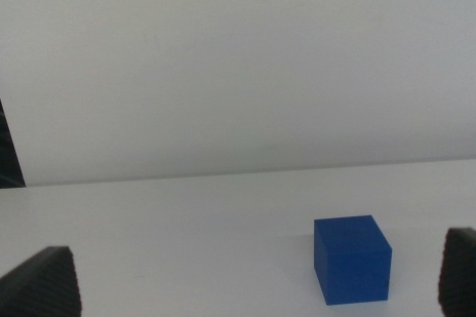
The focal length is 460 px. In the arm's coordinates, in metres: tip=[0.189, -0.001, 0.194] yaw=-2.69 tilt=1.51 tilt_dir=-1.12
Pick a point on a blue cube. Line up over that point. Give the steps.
Blue cube: pixel (353, 251)
Where the gripper would land: below the picture
Offset right in the picture ~ 0.079 m
Offset up in the picture ~ 0.192 m
Picture right, in the arm's axes = (cos(yaw), sin(yaw)) = (cos(-2.69), sin(-2.69)) = (-0.900, -0.436)
Picture up, in the arm's axes = (-sin(yaw), cos(yaw)) = (0.436, -0.900)
Move = offset right * picture right + offset up * picture up = 0.079 * (-0.900, -0.436) + 0.192 * (0.436, -0.900) = (0.013, -0.207) m
New position = tip + move = (0.189, -0.001) + (0.013, -0.207) = (0.202, -0.208) m
Distance to move = sqrt(0.013**2 + (-0.207)**2) = 0.207 m
Lined up to begin with (within 0.02 m)? 0.207 >= 0.02, so no
